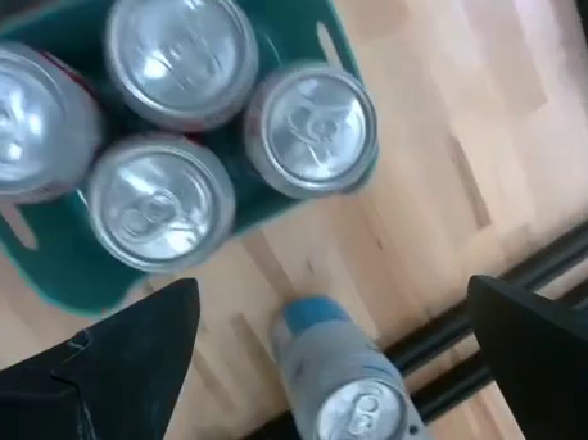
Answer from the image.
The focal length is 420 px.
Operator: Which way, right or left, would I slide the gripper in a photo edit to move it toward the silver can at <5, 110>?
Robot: Left.
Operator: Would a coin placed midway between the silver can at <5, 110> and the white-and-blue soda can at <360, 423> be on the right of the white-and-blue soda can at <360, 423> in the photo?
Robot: No.
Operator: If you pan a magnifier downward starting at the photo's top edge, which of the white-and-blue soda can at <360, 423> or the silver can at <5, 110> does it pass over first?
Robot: The silver can.
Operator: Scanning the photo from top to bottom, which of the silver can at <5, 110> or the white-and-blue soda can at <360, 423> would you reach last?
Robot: The white-and-blue soda can.
